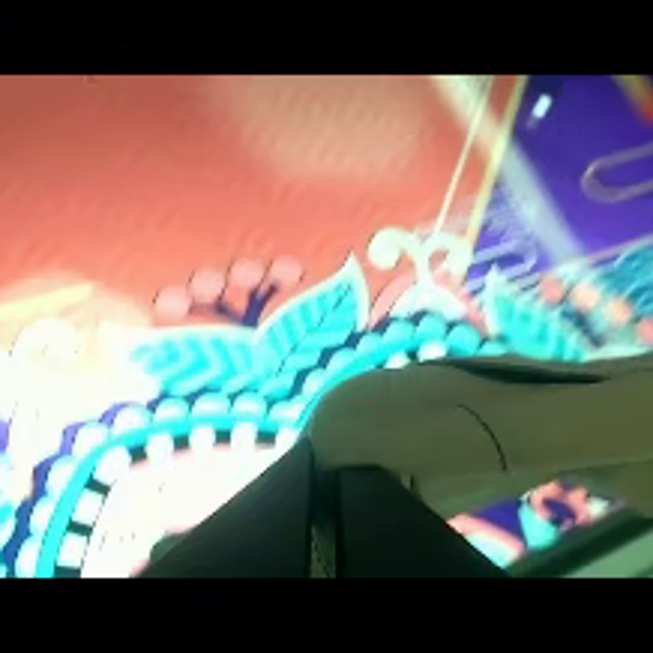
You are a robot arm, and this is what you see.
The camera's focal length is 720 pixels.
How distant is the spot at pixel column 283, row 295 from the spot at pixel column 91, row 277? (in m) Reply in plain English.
The spot at pixel column 91, row 277 and the spot at pixel column 283, row 295 sit about 0.169 m from each other.
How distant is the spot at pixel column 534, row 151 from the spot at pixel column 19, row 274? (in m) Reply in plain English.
The spot at pixel column 19, row 274 and the spot at pixel column 534, row 151 sit about 0.536 m from each other.
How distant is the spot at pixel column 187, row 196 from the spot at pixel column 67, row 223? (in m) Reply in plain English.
The spot at pixel column 67, row 223 and the spot at pixel column 187, row 196 sit about 0.112 m from each other.
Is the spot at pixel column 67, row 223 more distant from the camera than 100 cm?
nope
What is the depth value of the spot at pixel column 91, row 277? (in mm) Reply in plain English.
Measured from the camera, the spot at pixel column 91, row 277 is 621 mm away.
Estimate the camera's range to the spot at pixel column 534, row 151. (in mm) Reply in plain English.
The z-distance from the camera to the spot at pixel column 534, row 151 is 784 mm.
